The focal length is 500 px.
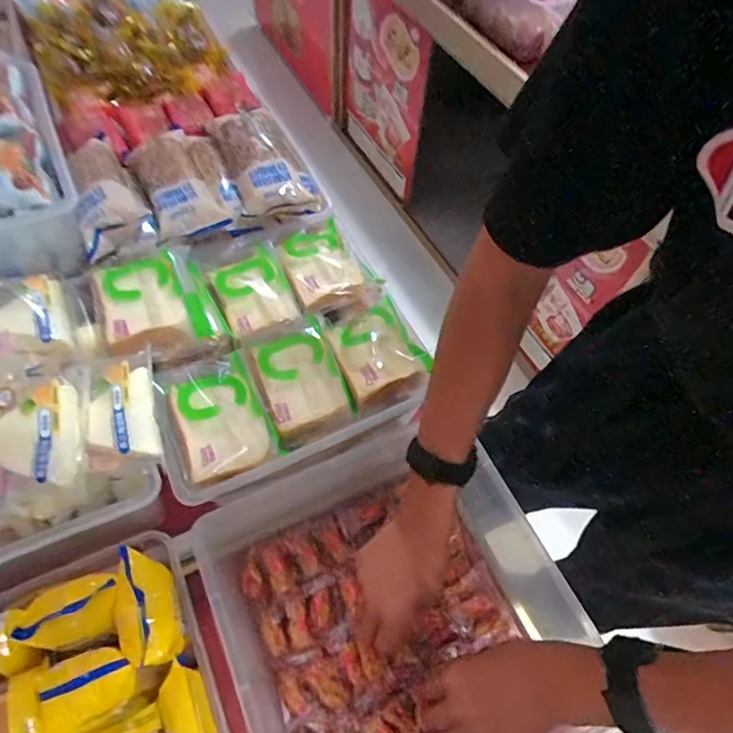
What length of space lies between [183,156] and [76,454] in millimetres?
372

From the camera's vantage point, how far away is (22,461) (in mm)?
409

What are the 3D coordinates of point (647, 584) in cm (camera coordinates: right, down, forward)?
(32.2, 25.0, 57.5)

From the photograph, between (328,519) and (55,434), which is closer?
(55,434)

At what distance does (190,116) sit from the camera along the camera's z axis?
0.650 m

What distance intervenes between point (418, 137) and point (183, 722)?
1518mm

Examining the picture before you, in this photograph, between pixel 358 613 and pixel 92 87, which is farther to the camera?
pixel 92 87

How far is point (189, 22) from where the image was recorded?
77.8 centimetres

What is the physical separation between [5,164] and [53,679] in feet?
1.594

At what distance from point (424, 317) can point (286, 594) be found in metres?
1.620

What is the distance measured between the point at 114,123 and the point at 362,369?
44.5 centimetres

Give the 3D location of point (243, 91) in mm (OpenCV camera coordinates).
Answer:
(-169, -378, 690)

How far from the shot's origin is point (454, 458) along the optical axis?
0.424 m

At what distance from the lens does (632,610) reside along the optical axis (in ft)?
2.119

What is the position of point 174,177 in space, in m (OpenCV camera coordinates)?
(-0.221, -0.217, 0.578)

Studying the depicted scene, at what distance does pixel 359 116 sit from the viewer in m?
1.616

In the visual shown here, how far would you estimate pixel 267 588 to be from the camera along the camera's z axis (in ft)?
1.705

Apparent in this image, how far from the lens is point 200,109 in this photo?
0.665 metres

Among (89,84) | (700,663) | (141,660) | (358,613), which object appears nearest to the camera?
(700,663)

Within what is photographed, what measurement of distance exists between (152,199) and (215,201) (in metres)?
0.068

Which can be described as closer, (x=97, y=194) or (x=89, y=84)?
(x=97, y=194)

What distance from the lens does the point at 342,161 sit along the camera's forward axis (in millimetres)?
1786

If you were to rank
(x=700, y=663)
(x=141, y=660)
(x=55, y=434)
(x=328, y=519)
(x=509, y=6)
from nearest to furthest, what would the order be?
(x=700, y=663) → (x=141, y=660) → (x=55, y=434) → (x=328, y=519) → (x=509, y=6)
